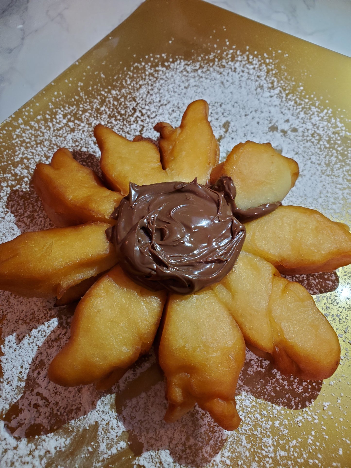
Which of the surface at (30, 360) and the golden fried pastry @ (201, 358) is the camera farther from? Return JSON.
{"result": "surface at (30, 360)"}
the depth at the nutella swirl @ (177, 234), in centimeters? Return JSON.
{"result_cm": 25.5}
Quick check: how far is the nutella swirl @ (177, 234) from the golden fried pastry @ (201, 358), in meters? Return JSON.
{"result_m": 0.069}
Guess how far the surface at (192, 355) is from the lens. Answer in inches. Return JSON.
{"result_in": 10.0}
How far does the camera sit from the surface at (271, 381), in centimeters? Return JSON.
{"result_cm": 30.9}
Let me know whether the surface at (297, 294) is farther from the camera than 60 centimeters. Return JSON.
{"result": false}
